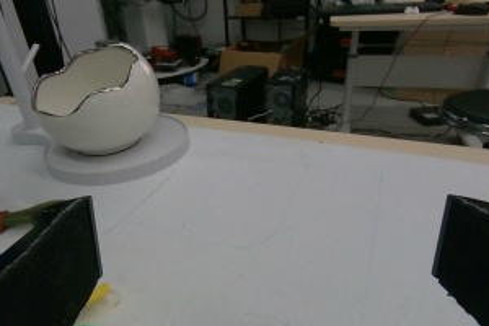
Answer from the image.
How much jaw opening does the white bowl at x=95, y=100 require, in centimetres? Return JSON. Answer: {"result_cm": 12}
